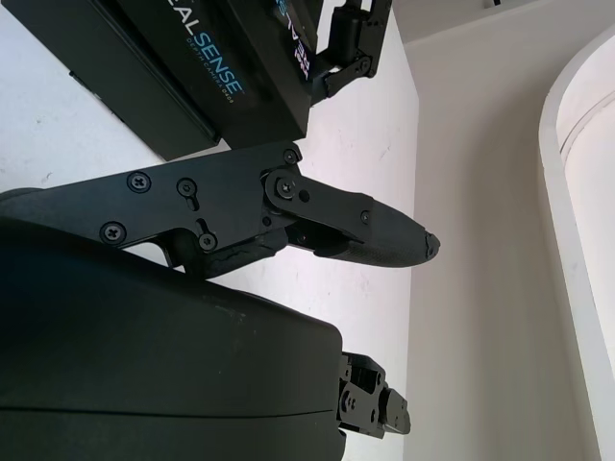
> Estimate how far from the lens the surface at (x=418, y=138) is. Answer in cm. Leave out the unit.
78.0
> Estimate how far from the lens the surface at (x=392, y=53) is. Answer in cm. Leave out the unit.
69.0
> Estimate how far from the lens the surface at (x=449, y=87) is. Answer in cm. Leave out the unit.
80.8
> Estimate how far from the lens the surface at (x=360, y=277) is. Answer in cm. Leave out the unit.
45.4
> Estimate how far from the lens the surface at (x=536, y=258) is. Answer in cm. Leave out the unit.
57.8
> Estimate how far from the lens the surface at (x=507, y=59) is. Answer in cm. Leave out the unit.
78.0
